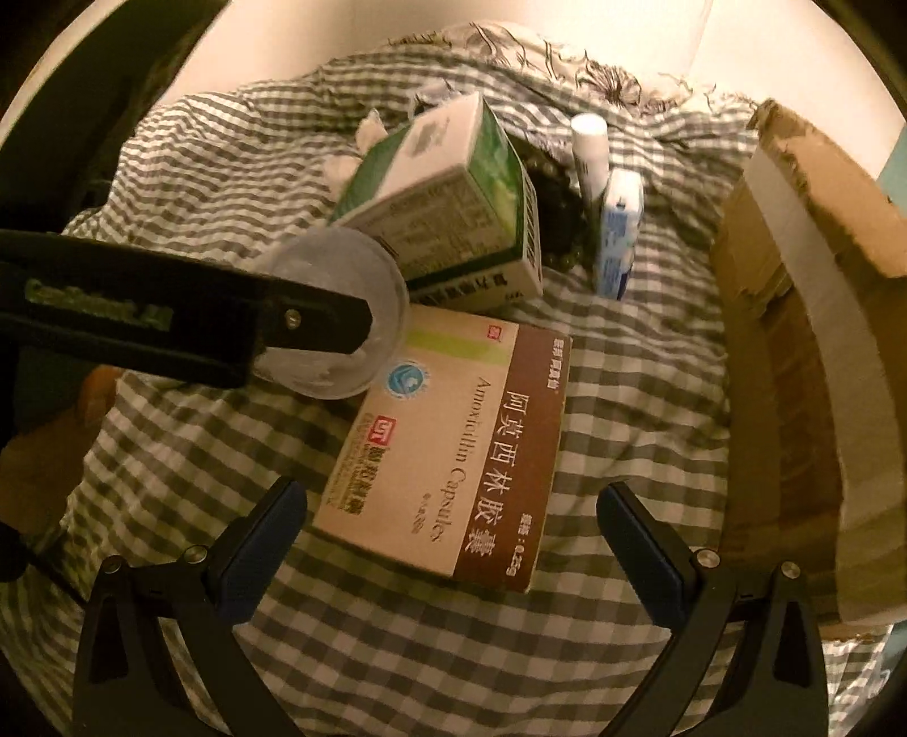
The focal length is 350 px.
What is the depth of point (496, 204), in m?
0.108
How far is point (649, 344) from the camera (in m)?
0.156
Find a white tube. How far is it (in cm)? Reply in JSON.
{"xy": [589, 152], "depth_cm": 13.4}
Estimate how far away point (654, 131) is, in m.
0.213
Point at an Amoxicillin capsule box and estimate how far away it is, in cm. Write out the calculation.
Pixel: (447, 447)
Endpoints: (357, 416), (553, 470)
Apparent span = sqrt((553 - 357)^2 + (470 - 416)^2) = 203 px
Real span ≈ 6.4 cm
Distance = focal length * real span / apparent span = 350 * 6.4 / 203 = 11.0 cm
